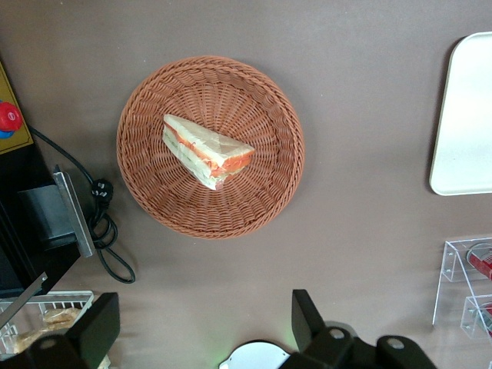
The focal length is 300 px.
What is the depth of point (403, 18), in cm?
44.5
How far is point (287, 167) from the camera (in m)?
0.481
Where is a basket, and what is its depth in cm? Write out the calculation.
Position in the image: (154, 193)
Opposite edges: (152, 74), (267, 221)
Span in pixels = √((267 − 152)² + (221 − 74)²) = 187 px
Physical span ≈ 28.4 cm
Depth = focal length × physical span ÷ span in pixels = 300 × 28.4 ÷ 187 = 45.6 cm
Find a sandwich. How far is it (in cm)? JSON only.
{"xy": [207, 151], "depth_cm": 42.2}
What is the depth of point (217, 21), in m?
0.443
